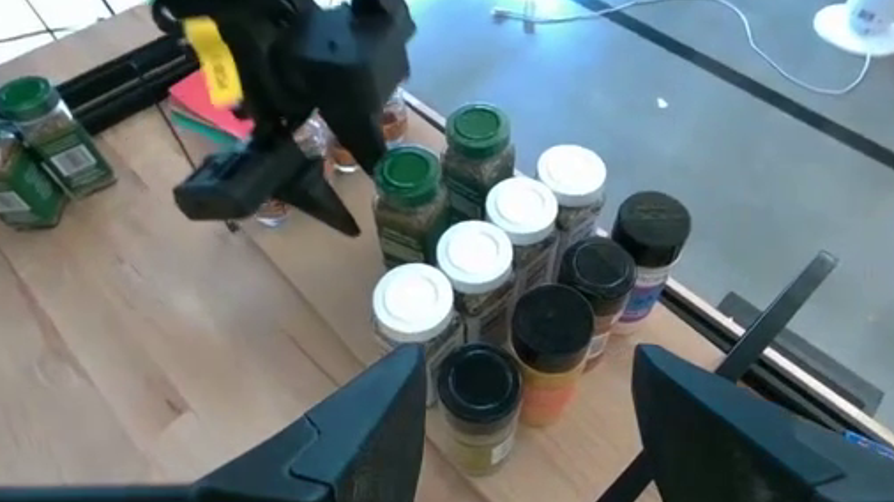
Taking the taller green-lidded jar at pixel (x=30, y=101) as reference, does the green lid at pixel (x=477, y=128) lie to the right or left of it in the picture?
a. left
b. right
b.
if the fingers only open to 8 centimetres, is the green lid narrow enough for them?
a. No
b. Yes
b.
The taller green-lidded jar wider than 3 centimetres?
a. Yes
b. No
a.
